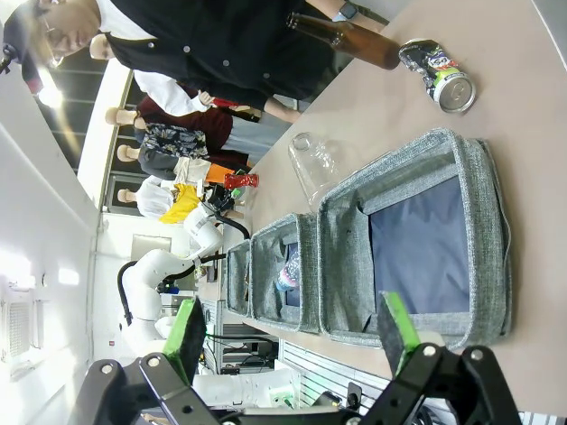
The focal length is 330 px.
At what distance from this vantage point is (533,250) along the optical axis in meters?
0.259

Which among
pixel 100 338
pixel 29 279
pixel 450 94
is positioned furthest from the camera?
pixel 100 338

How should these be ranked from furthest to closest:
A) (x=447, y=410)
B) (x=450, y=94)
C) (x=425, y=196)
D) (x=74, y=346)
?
(x=74, y=346) → (x=447, y=410) → (x=425, y=196) → (x=450, y=94)

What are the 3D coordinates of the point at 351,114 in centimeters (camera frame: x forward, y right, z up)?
(62.5, 13.6, 19.7)

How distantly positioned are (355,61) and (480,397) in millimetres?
667

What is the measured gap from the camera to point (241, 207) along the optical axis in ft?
4.491

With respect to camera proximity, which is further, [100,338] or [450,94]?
[100,338]

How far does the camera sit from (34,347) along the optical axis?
2333 mm

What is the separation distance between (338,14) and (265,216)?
64.6 centimetres

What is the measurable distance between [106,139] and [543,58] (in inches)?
205.57

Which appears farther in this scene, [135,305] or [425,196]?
[135,305]

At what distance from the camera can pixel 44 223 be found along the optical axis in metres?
2.834

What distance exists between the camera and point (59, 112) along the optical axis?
141.47 inches

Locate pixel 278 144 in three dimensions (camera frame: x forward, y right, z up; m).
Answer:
(1.014, -0.016, 0.213)

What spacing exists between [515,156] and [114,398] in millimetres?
387

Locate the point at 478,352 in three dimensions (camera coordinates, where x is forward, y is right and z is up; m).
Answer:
(0.088, 0.065, -0.046)

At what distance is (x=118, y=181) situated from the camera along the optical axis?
4.890m

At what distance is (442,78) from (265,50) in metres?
0.503

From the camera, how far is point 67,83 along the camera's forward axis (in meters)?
3.630

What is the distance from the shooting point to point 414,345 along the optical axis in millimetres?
100

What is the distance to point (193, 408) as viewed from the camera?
0.241 feet

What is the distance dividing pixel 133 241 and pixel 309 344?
4992 mm

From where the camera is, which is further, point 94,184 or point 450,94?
point 94,184
